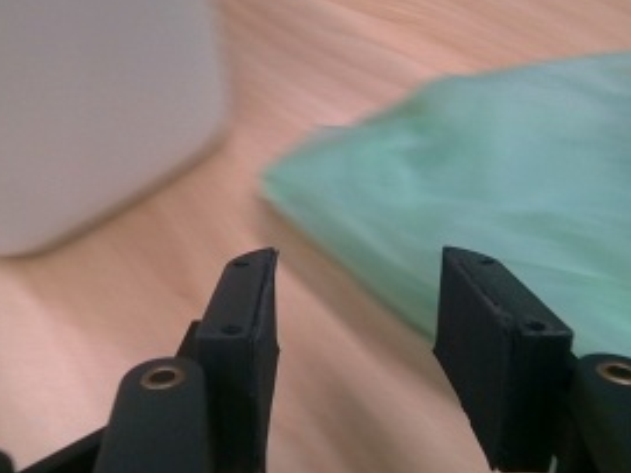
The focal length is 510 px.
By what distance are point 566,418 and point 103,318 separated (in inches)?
5.08

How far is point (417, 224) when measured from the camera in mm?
164

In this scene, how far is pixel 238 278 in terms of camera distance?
0.296 feet

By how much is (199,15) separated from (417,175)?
0.085 metres

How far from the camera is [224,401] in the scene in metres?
0.072

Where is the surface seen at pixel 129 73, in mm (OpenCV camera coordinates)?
(-52, -45, 141)

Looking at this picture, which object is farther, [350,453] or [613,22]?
[613,22]

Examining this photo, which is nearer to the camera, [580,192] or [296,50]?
[580,192]

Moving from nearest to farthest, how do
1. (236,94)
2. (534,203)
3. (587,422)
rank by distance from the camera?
(587,422) < (534,203) < (236,94)

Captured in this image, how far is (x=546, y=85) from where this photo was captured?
0.193 m

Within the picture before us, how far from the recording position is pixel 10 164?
0.446 feet

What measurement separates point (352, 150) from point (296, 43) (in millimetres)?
62

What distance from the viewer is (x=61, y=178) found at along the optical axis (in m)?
0.149

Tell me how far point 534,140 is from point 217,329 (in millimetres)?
149

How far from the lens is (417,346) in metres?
0.143

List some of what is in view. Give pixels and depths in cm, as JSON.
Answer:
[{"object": "bag", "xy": [611, 180], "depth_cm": 16.9}]

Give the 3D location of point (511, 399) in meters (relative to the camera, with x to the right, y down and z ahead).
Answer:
(0.028, 0.023, 0.072)

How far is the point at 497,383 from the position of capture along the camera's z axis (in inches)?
2.95
